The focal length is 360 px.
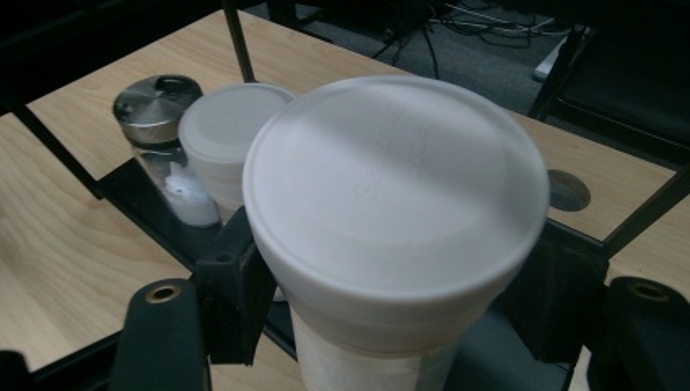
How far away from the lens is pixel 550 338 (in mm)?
72

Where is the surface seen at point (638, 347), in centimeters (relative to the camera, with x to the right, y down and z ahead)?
(4.3, 2.2, 5.2)

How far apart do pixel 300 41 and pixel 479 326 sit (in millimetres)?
442

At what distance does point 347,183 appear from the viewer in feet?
0.208

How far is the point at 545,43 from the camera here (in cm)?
192.5

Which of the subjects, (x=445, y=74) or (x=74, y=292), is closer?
(x=74, y=292)

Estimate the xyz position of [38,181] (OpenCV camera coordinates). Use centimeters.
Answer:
(-29.9, -1.3, 34.3)

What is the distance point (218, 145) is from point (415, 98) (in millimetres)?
97

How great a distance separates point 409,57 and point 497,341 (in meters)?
1.822

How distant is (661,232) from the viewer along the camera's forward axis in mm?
294

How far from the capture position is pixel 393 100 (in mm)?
77

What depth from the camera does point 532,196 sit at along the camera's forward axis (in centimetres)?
6.1

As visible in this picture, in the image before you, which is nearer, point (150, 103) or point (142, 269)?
point (150, 103)

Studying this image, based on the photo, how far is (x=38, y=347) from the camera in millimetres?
245

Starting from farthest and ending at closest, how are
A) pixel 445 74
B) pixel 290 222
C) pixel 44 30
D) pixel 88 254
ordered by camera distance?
pixel 445 74, pixel 88 254, pixel 44 30, pixel 290 222

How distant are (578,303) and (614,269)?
0.261 meters

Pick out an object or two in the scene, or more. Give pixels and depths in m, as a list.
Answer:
- jar (399, 186): 0.063 m
- metal lid (157, 98): 0.221 m

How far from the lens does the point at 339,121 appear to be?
0.073 meters
